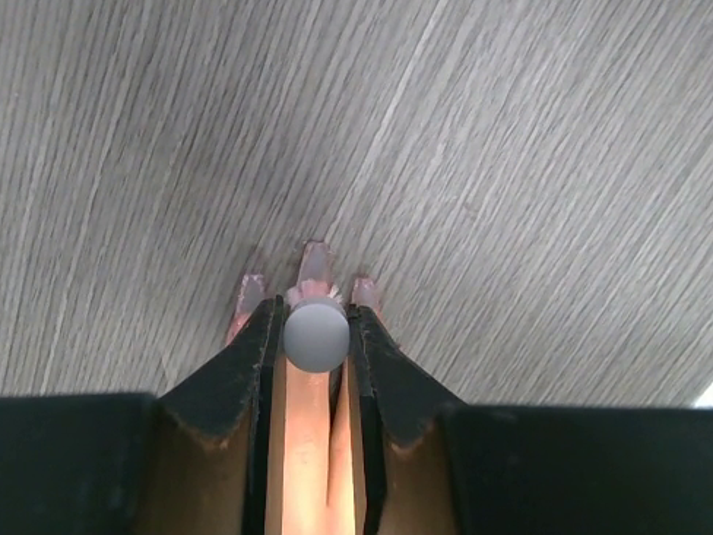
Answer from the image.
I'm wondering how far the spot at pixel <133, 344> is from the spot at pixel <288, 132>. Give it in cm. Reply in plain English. My estimate is 8.8 cm.
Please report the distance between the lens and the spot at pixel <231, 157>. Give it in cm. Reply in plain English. About 16.3 cm.
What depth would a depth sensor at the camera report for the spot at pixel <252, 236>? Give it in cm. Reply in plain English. Somewhere near 17.5 cm.
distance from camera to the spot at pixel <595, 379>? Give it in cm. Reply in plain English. Maybe 21.0 cm.
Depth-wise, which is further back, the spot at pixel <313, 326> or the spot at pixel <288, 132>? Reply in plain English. The spot at pixel <288, 132>, I'd say.
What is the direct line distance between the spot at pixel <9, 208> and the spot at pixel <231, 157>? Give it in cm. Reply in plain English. Estimated: 6.8 cm.
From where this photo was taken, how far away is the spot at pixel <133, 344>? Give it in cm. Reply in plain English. It's roughly 18.8 cm from the lens.
